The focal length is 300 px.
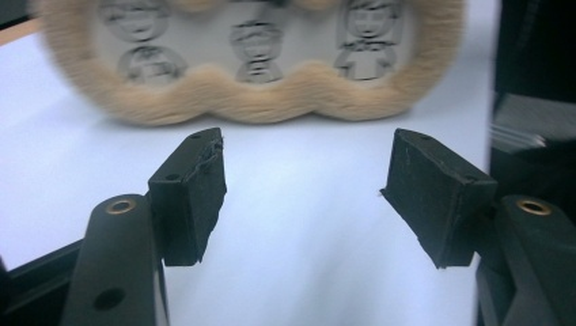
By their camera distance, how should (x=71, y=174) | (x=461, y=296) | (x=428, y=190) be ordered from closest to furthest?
1. (x=428, y=190)
2. (x=461, y=296)
3. (x=71, y=174)

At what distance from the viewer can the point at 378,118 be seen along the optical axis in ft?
0.833

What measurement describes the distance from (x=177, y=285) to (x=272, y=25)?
0.617 ft

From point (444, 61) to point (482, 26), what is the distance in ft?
0.817

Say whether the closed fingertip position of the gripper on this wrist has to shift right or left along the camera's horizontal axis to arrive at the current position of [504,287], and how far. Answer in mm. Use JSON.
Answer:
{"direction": "right", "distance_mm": 45}

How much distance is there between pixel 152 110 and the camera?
236mm

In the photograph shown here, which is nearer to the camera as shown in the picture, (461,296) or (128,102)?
(461,296)

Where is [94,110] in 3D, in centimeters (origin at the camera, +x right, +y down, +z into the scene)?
(-17.2, -4.7, 26.1)

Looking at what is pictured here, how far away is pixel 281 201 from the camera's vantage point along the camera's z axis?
0.644ft

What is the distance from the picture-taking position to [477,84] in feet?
0.971

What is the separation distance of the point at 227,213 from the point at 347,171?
9.0cm

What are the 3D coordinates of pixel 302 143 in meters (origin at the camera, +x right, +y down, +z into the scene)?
(0.011, -0.016, 0.235)

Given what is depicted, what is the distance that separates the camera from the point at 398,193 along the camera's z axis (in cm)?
10.3

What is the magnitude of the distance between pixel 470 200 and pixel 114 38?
0.250 metres

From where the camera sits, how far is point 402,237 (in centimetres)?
18.0

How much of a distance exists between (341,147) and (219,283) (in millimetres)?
133

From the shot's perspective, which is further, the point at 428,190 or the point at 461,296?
the point at 461,296

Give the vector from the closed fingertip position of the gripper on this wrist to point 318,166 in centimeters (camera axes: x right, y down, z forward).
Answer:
(1.8, 0.7, 11.1)

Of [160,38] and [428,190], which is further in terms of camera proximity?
[160,38]

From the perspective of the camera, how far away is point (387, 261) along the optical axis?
0.169 m

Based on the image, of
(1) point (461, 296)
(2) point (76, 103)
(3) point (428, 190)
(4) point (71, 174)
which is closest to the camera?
(3) point (428, 190)

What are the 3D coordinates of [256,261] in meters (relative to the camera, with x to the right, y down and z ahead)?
(-0.018, 0.056, 0.168)

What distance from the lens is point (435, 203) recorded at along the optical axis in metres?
0.085

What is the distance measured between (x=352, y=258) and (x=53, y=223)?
0.186m

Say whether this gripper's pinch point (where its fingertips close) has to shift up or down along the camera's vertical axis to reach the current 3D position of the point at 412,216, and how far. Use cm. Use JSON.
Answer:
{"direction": "down", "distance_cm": 2.2}

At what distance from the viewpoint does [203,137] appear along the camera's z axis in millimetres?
98

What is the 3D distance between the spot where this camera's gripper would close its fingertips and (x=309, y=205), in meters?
0.093
